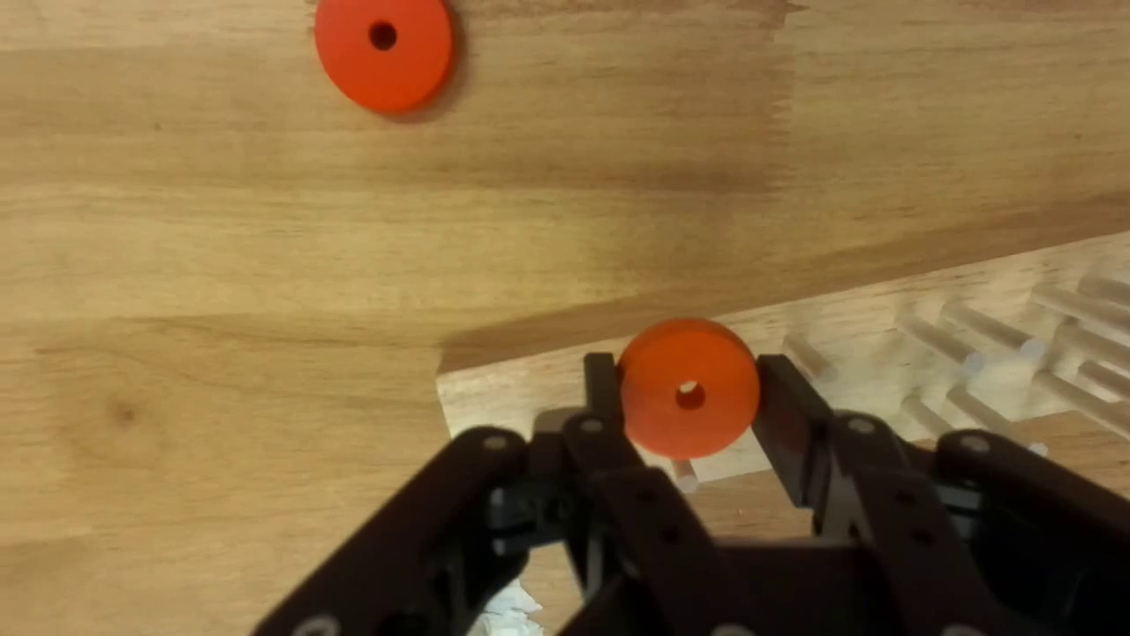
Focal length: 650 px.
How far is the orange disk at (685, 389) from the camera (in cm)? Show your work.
Actual size ≈ 3.6 cm
Edges: (634, 338), (737, 441)
Size in pixels = √((737 - 634)² + (441 - 338)²) = 146 px
Depth = focal length × actual size / size in pixels = 650 × 3.6 / 146 = 16.0 cm
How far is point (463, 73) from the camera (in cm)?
17.9
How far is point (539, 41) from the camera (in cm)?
17.7
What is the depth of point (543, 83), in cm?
18.0
